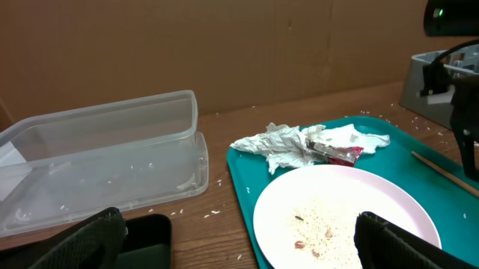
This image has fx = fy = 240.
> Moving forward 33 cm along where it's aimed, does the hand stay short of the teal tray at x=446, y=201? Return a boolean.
False
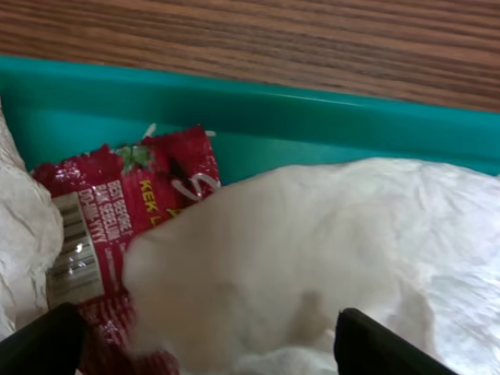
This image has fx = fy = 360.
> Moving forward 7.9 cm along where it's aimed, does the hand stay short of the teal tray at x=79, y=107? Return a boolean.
False
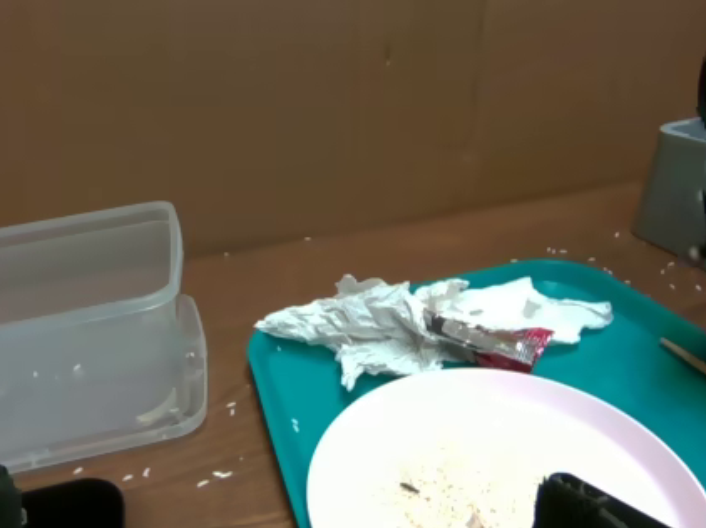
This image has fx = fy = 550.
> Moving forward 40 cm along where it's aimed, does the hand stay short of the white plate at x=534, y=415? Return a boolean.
False
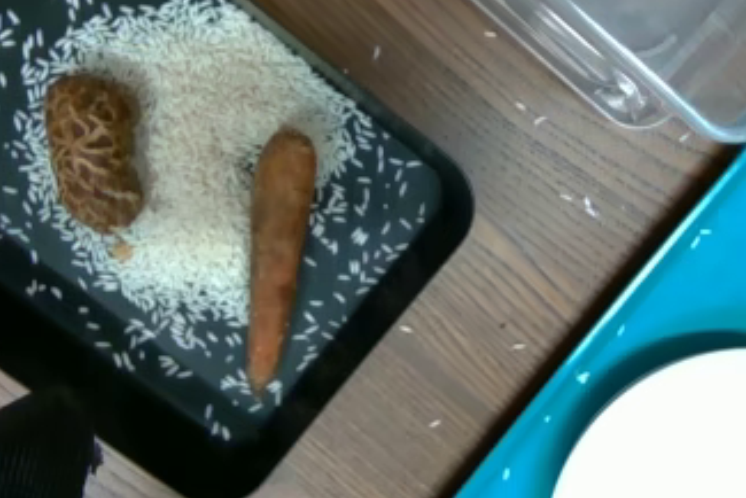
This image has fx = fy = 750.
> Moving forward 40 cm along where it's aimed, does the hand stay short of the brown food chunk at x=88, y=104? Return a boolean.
False
